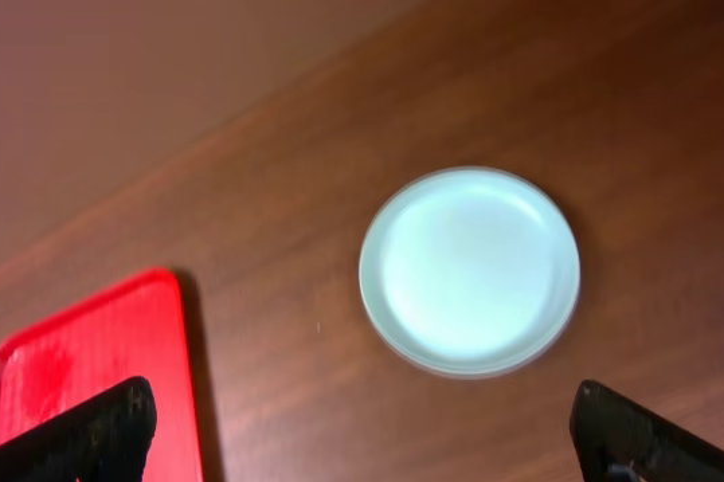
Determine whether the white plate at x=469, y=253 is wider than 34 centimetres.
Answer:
nope
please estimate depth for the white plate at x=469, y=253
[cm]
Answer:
39.7 centimetres
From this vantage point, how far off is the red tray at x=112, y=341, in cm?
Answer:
50.1 centimetres
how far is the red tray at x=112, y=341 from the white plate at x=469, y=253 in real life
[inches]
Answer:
16.3 inches
